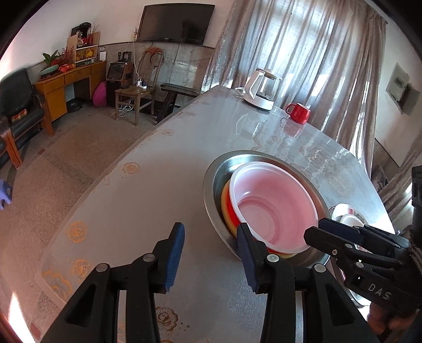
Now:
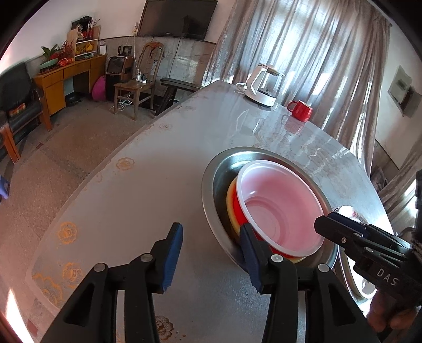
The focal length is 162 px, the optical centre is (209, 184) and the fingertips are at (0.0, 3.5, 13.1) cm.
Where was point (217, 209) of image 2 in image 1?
[217, 207]
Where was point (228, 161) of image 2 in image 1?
[227, 163]
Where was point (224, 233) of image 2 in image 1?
[224, 228]
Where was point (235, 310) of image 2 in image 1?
[236, 301]
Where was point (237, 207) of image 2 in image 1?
[231, 210]
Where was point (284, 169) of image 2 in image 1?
[280, 170]
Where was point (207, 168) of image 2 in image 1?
[208, 171]
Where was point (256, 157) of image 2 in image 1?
[253, 159]
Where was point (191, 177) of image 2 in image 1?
[192, 180]
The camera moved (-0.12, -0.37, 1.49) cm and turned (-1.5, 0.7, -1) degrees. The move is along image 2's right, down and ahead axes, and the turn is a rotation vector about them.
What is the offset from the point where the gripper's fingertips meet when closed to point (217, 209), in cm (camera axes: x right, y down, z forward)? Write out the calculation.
In image 1: (217, 207)
Lens distortion: small
Without the rotation = (217, 207) rotated by (1.5, -0.7, 1) degrees = (215, 203)
Disparity in y = 203 − 209 = -6 px, too small to triangulate
Depth by eye ≈ 13.8 cm
Right of the camera = (x − centre x) × depth ÷ focal length = (217 − 209) × 13.8 ÷ 162 = 0.7 cm
Down from the camera = (y − centre y) × depth ÷ focal length = (209 − 184) × 13.8 ÷ 162 = 2.1 cm
From the fingertips = (right, down, depth) − fingertips = (0.7, 2.1, 13.8) − (0.0, 3.5, 13.1) = (0.7, -1.4, 0.7) cm
Is that point where the fingertips would close? maybe
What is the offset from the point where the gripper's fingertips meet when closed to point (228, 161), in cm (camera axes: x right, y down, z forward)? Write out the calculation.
In image 1: (227, 163)
Lens distortion: small
Without the rotation = (227, 163) rotated by (1.5, -0.7, 1) degrees = (225, 159)
Disparity in x = 225 − 228 = -3 px, too small to triangulate
Depth by eye ≈ 18.0 cm
Right of the camera = (x − centre x) × depth ÷ focal length = (228 − 209) × 18.0 ÷ 162 = 2.1 cm
Down from the camera = (y − centre y) × depth ÷ focal length = (161 − 184) × 18.0 ÷ 162 = -2.6 cm
From the fingertips = (right, down, depth) − fingertips = (2.1, -2.6, 18.0) − (0.0, 3.5, 13.1) = (2.1, -6.1, 4.9) cm
Is that point where the fingertips would close? no
